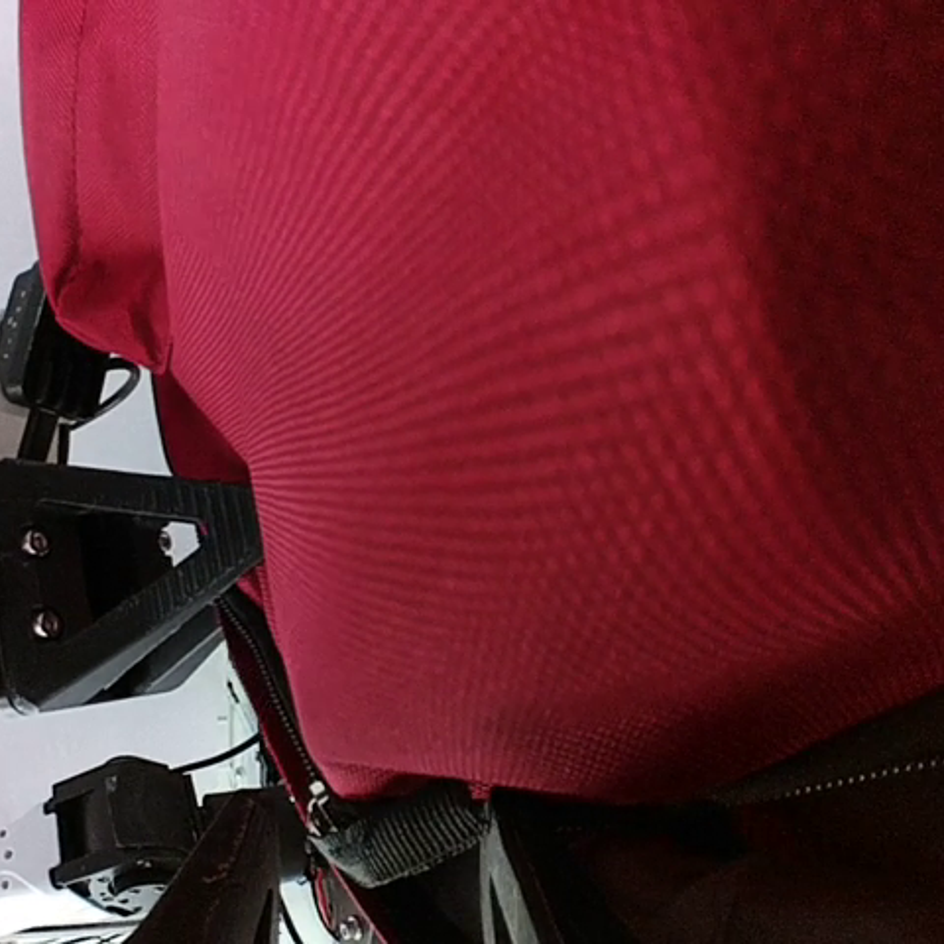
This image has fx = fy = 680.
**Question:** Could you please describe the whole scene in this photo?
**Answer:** A large piece of red fabric, which looks like a bag with dark zippers, fills most of the view. Black robotic or gripper parts with metal screws are visible along the left and bottom edges. A pale surface with some black cables can be seen behind them.

**Question:** How far must you still advance to be level with the zipper located at [274, 708]? Report lengths in cm. Leave out the unit.
**Answer:** 4.4

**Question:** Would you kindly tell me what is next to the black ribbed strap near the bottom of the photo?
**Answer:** A metal zipper pull is right next to the black ribbed strap.

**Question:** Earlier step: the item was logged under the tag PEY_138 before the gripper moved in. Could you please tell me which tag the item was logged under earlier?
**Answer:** The item was logged under the tag PEY_138.

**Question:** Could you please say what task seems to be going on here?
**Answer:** Handling a zippered red bag

